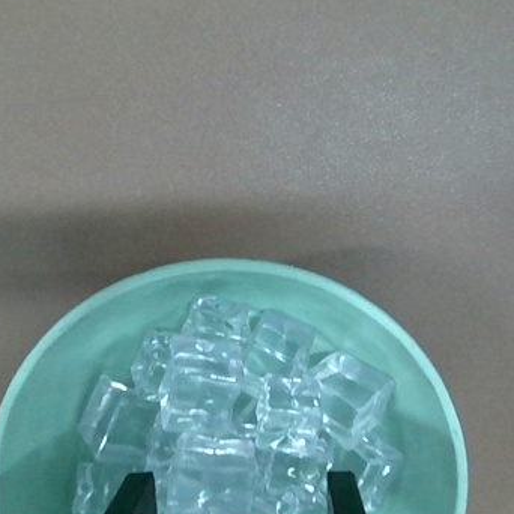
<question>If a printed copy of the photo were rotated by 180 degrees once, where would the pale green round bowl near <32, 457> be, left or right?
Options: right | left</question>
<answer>right</answer>
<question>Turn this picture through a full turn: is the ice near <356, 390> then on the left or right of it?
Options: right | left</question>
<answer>right</answer>
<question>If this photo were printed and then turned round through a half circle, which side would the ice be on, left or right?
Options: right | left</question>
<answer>left</answer>
